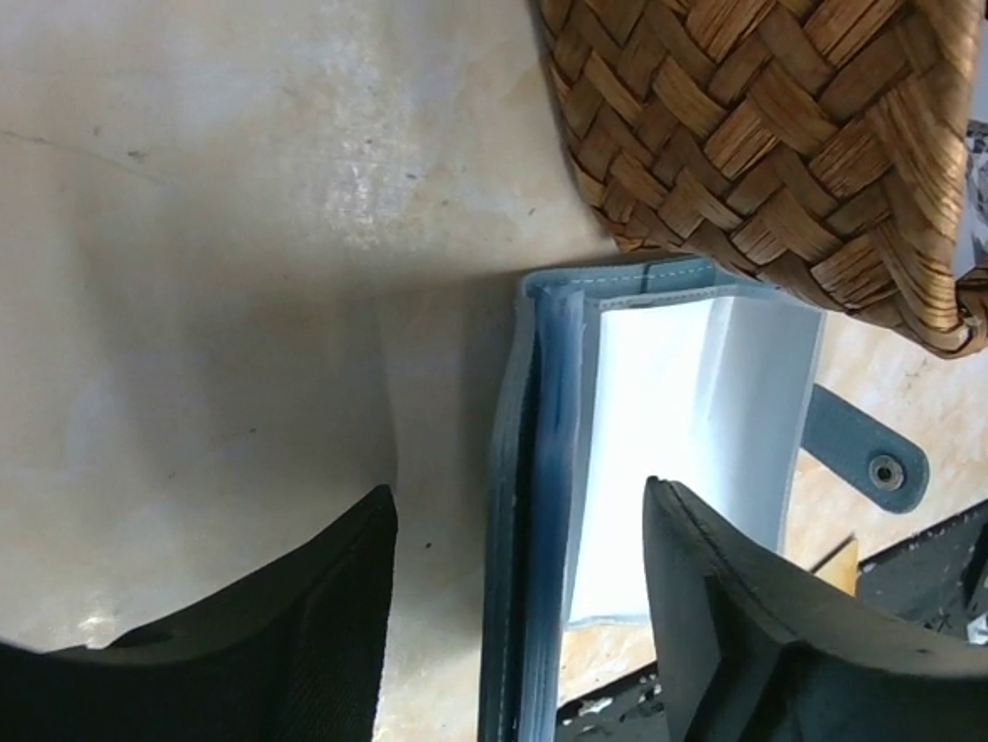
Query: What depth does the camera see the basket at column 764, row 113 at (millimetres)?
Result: Its depth is about 101 millimetres.
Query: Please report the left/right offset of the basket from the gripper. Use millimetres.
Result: It comes to 32 millimetres right.
